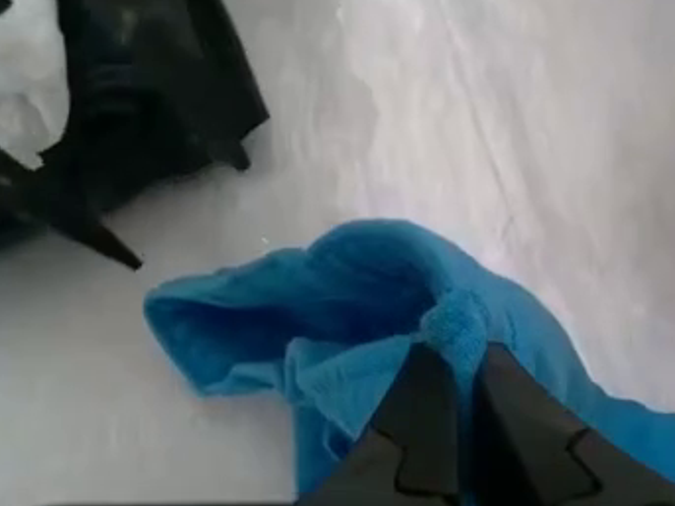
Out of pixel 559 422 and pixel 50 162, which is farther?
pixel 50 162

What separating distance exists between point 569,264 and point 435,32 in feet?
0.519

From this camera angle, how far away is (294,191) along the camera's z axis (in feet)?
1.135

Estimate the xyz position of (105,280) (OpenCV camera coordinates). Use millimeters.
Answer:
(-119, 15, 342)

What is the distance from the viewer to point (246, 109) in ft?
1.097

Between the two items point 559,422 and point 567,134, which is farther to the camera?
point 567,134

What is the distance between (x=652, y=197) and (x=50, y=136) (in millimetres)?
292

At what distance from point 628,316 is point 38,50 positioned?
0.962 feet

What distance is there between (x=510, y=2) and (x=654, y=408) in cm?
24.2

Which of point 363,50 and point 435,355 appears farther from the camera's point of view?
point 363,50

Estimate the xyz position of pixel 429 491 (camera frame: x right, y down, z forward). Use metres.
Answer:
(0.009, 0.022, 0.059)

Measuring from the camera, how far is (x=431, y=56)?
36.6 cm

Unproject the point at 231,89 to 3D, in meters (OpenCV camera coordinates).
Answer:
(-0.052, -0.082, 0.329)

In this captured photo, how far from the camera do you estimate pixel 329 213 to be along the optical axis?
0.340 m

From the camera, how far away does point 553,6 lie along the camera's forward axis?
14.51 inches

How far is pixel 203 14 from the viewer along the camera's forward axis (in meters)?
0.344

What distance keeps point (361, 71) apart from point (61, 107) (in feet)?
0.521

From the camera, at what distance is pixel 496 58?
36.0 cm

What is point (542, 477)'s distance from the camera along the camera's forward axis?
0.061 m

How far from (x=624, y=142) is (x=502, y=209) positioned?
0.078 m

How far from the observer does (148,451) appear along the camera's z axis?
0.309 m
